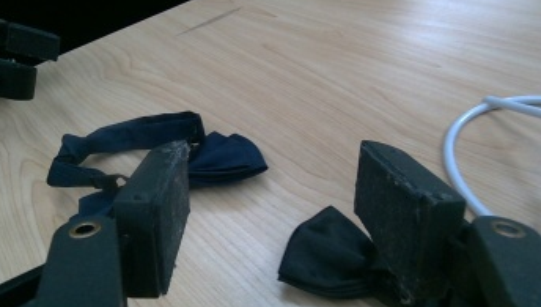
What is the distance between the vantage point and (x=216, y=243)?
0.176 metres

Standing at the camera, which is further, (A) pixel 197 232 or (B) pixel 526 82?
(B) pixel 526 82

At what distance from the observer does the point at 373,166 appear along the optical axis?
9.4 centimetres

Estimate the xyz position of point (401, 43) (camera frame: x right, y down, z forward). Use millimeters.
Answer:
(116, -97, 309)

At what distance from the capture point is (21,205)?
20.2 cm

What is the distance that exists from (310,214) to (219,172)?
5.5 cm

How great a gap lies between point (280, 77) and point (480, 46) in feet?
0.557

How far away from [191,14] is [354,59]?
0.208m

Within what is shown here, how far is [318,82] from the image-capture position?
274 mm

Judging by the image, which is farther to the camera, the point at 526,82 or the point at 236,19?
the point at 236,19

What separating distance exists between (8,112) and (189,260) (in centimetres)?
23.1

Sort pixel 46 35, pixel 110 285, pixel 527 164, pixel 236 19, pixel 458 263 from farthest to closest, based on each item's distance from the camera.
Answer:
pixel 236 19
pixel 46 35
pixel 527 164
pixel 458 263
pixel 110 285

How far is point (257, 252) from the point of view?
6.75 inches

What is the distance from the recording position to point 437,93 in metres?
0.254

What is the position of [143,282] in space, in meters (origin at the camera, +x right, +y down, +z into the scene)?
(-0.027, 0.028, 0.071)

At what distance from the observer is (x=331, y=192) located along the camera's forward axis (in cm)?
19.6

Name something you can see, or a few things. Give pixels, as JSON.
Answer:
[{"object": "black bow tie", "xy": [326, 258]}]

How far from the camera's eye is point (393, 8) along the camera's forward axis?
0.361m
